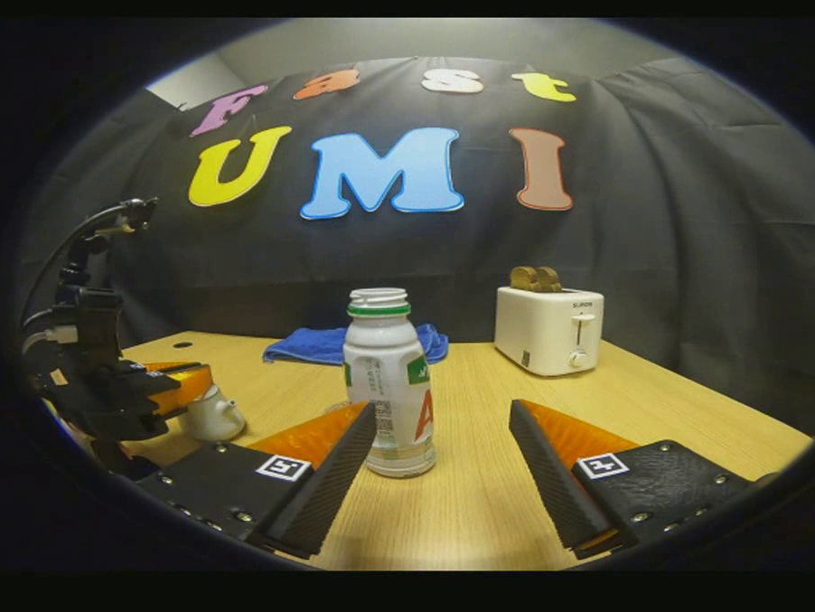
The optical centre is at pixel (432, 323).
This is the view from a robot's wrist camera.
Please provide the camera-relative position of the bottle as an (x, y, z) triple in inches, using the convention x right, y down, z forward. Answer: (-1.1, 1.1, 6.7)
